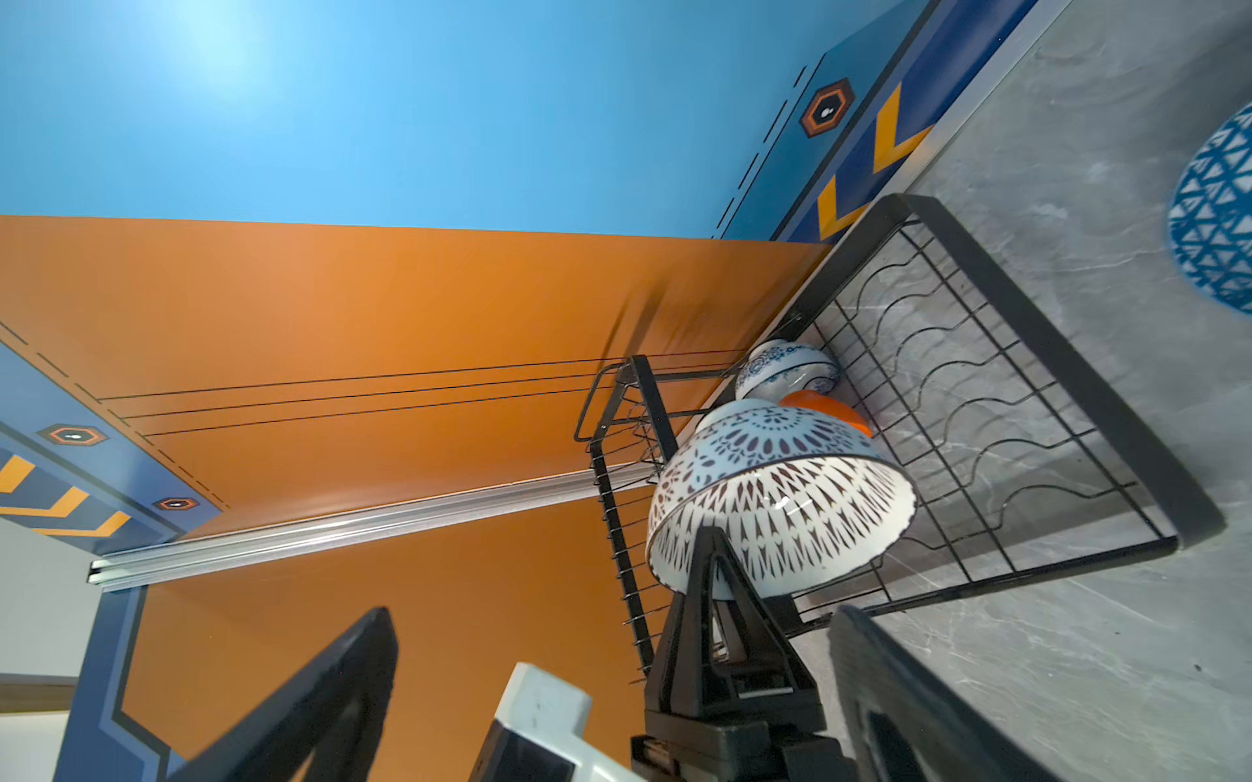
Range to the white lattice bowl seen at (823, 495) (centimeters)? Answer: 22.1 centimeters
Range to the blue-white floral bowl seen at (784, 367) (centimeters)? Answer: 45.1 centimeters
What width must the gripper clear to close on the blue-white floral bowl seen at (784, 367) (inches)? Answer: 2.3 inches
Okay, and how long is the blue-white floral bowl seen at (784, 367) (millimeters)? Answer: 109 millimeters
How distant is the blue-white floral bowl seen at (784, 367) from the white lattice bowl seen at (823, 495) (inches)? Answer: 9.8 inches
